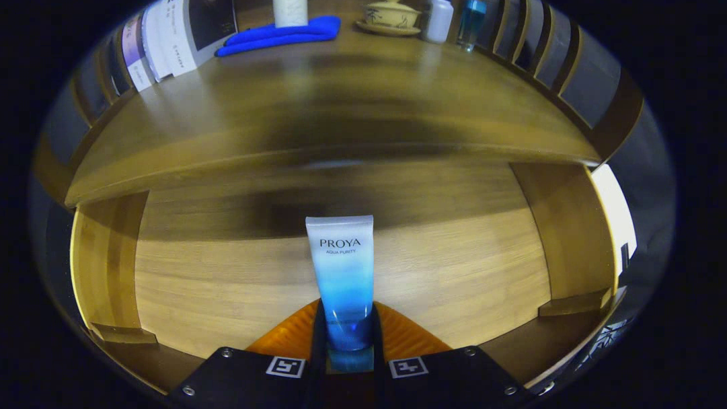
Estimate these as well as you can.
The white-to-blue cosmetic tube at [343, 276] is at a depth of 10.8 centimetres.
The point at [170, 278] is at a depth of 14.3 centimetres.
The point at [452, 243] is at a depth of 19.5 centimetres.
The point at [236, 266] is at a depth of 16.3 centimetres.
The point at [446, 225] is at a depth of 20.2 centimetres.
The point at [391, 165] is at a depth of 22.1 centimetres.
